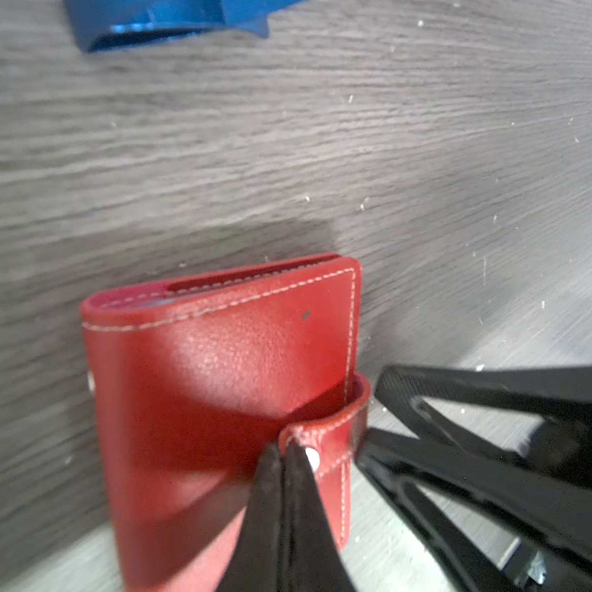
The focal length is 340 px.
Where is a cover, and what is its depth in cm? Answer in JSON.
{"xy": [219, 363], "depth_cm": 7.4}
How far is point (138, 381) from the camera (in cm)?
6.5
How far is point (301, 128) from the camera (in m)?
0.093
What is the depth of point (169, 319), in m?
0.066
